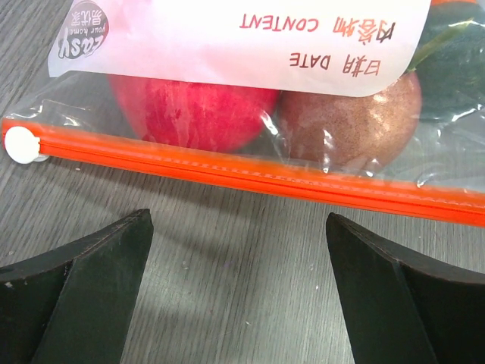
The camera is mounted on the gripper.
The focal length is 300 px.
The distance from the gripper fingertips to the white label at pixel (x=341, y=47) is what? ~89 mm
Tell me the distance from the viewpoint to the red-orange zip strip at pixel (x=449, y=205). ~97 mm
The gripper tips — how far from the bag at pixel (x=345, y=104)? ~75 mm
For alignment with the green fruit at pixel (x=452, y=72), would you move the gripper left or right? Right
